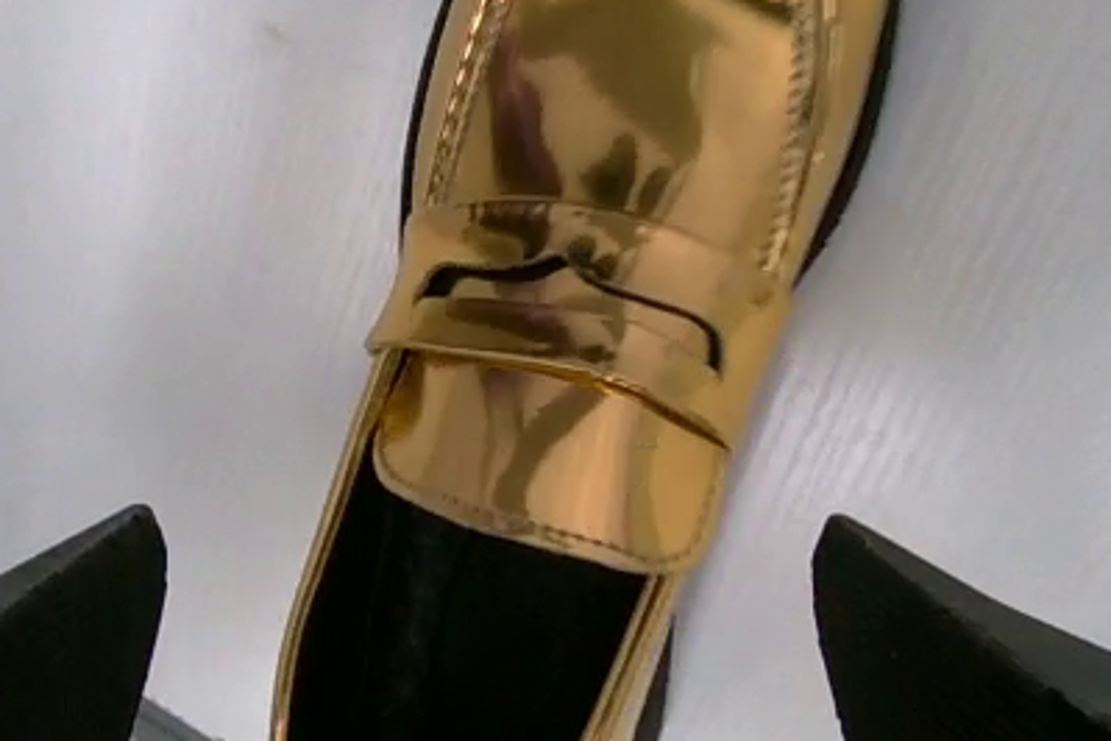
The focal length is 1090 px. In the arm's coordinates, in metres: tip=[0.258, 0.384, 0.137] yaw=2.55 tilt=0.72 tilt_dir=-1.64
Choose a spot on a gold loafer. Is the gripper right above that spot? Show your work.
Gold loafer: at (658, 43)
Where the gripper would land: (581, 456)
Offset right in the image ≈ 0.003 m
Offset up in the image ≈ 0.068 m
Image right, in the arm's axes = (cos(yaw), sin(yaw)) = (cos(2.55), sin(2.55)) = (-0.830, 0.558)
Image up, in the arm's axes = (-sin(yaw), cos(yaw)) = (-0.558, -0.830)
Move = offset right × image right + offset up × image up = 0.003 × (-0.830, 0.558) + 0.068 × (-0.558, -0.830) = (-0.040, -0.055) m
Target = tip + move = (0.258, 0.384) + (-0.040, -0.055) = (0.218, 0.329) m
Distance to move = √((-0.040)² + (-0.055)²) = 0.068 m
Lined up (within 0.02 m)? 0.068 ≥ 0.02, so no
